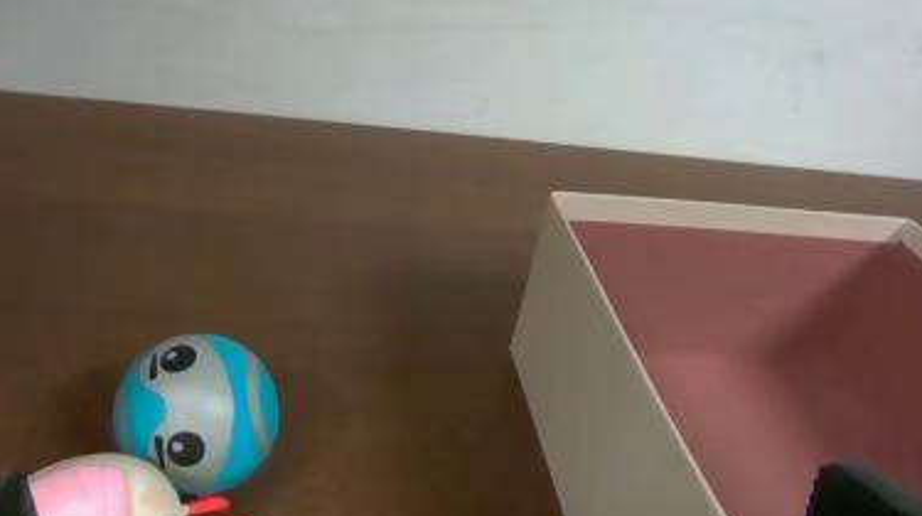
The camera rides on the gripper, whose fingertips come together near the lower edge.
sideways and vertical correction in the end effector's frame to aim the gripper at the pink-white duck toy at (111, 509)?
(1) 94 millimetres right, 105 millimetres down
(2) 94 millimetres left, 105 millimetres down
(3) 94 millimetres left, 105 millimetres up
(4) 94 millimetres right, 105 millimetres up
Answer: 2
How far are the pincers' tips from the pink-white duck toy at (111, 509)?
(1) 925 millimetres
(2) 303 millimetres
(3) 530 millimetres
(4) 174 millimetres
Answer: 4
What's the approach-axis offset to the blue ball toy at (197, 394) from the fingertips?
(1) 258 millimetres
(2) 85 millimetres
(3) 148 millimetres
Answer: 3
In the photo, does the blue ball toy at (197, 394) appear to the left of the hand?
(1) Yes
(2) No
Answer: 1
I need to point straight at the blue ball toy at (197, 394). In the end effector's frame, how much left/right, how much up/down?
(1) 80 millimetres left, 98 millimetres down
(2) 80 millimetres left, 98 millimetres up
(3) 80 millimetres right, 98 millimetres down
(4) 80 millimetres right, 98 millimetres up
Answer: 1
